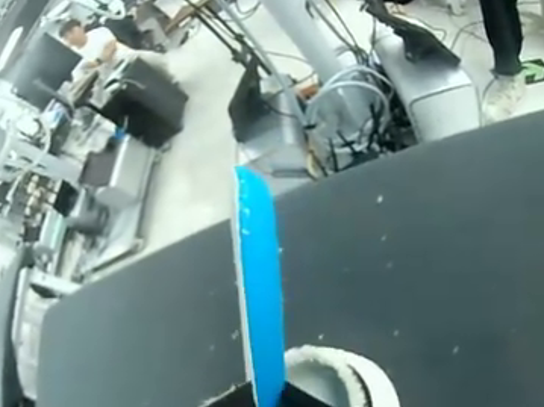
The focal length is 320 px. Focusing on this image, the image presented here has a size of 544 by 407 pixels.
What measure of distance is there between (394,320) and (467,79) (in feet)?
2.742

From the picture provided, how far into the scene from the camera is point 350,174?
9.44 inches

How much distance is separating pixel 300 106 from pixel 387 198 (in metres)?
0.848

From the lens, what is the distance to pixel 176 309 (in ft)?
0.919

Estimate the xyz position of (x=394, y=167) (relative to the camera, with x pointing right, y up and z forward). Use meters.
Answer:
(0.088, 0.029, 0.221)

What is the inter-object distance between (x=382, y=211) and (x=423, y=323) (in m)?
0.080

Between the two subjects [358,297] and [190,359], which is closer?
[358,297]

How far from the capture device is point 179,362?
247mm

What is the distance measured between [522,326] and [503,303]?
0.017m

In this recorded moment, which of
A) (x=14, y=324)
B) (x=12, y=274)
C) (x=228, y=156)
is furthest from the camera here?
(x=228, y=156)

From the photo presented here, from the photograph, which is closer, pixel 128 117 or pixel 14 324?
pixel 14 324

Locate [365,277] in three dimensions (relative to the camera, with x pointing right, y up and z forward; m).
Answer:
(0.060, -0.046, 0.194)

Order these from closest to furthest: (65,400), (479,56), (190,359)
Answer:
(190,359), (65,400), (479,56)

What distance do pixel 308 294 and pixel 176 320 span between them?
13.7 centimetres

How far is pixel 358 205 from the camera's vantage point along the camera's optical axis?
0.223 meters

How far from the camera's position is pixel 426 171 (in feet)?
0.672

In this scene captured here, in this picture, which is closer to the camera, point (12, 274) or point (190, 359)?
point (190, 359)

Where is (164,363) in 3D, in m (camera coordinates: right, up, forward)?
(-0.101, -0.145, 0.257)

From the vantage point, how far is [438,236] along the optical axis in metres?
0.179

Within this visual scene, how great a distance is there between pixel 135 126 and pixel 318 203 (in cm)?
208.6

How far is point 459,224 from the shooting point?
175mm

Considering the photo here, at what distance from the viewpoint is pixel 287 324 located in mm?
209

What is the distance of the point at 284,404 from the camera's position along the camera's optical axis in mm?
80
